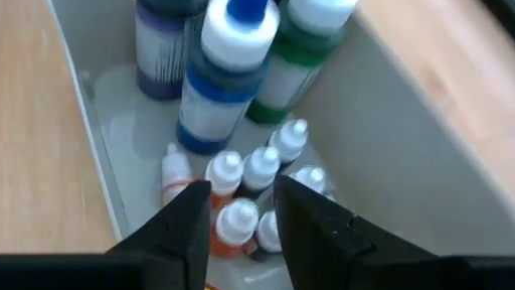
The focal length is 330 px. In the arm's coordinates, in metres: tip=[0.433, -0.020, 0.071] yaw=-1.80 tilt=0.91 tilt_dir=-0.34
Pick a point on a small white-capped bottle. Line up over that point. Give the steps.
Small white-capped bottle: pixel (237, 216)
Where the gripper would land: (224, 218)
Error right in the image: about 0.006 m
Error up in the image: about 0.000 m
Image right, in the arm's axes = (cos(yaw), sin(yaw)) = (cos(-1.80), sin(-1.80)) = (-0.227, -0.974)
Image up, in the arm's axes = (-sin(yaw), cos(yaw)) = (0.974, -0.227)
Move = error right * image right + error up * image up = 0.006 * (-0.227, -0.974) + 0.000 * (0.974, -0.227) = (-0.001, -0.006) m
Goal = tip + move = (0.433, -0.020) + (-0.001, -0.006) = (0.432, -0.026) m
Distance to move = sqrt((-0.001)^2 + (-0.006)^2) = 0.006 m
Lined up to begin with (within 0.02 m)? 0.006 < 0.02, so yes
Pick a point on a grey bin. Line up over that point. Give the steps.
Grey bin: pixel (409, 181)
Where the gripper would land: (224, 218)
Error right in the image: about 0.086 m
Error up in the image: about 0.018 m
Image right, in the arm's axes = (cos(yaw), sin(yaw)) = (cos(-1.80), sin(-1.80)) = (-0.227, -0.974)
Image up, in the arm's axes = (-sin(yaw), cos(yaw)) = (0.974, -0.227)
Move = error right * image right + error up * image up = 0.086 * (-0.227, -0.974) + 0.018 * (0.974, -0.227) = (-0.002, -0.088) m
Goal = tip + move = (0.433, -0.020) + (-0.002, -0.088) = (0.431, -0.108) m
Distance to move = sqrt((-0.002)^2 + (-0.088)^2) = 0.088 m
Lined up to begin with (within 0.02 m)? 0.088 >= 0.02, so no
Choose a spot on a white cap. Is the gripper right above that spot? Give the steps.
White cap: pixel (235, 43)
Where the gripper would land: (224, 218)
Error right in the image: about -0.003 m
Error up in the image: about 0.050 m
Image right, in the arm's axes = (cos(yaw), sin(yaw)) = (cos(-1.80), sin(-1.80)) = (-0.227, -0.974)
Image up, in the arm's axes = (-sin(yaw), cos(yaw)) = (0.974, -0.227)
Move = error right * image right + error up * image up = -0.003 * (-0.227, -0.974) + 0.050 * (0.974, -0.227) = (0.049, -0.008) m
Goal = tip + move = (0.433, -0.020) + (0.049, -0.008) = (0.482, -0.028) m
Distance to move = sqrt(0.049^2 + (-0.008)^2) = 0.050 m
Lined up (within 0.02 m)? 0.050 >= 0.02, so no
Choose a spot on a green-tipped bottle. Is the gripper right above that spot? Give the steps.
Green-tipped bottle: pixel (318, 8)
Where the gripper would land: (224, 218)
Error right in the image: about 0.031 m
Error up in the image: about 0.073 m
Image right, in the arm's axes = (cos(yaw), sin(yaw)) = (cos(-1.80), sin(-1.80)) = (-0.227, -0.974)
Image up, in the arm's axes = (-sin(yaw), cos(yaw)) = (0.974, -0.227)
Move = error right * image right + error up * image up = 0.031 * (-0.227, -0.974) + 0.073 * (0.974, -0.227) = (0.064, -0.047) m
Goal = tip + move = (0.433, -0.020) + (0.064, -0.047) = (0.497, -0.067) m
Distance to move = sqrt(0.064^2 + (-0.047)^2) = 0.079 m
Lined up (within 0.02 m)? 0.079 >= 0.02, so no
